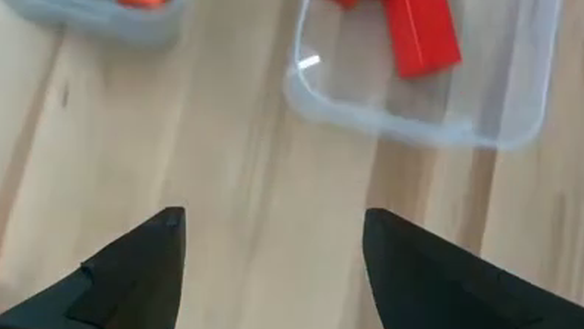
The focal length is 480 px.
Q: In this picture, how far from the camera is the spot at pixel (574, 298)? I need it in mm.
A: 365
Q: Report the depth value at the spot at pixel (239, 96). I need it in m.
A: 0.324
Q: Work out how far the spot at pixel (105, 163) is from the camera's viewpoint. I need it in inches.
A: 11.8
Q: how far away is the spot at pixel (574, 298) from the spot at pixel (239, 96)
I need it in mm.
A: 278
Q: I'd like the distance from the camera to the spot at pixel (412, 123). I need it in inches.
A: 13.7
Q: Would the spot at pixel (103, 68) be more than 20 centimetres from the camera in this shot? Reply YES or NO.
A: YES
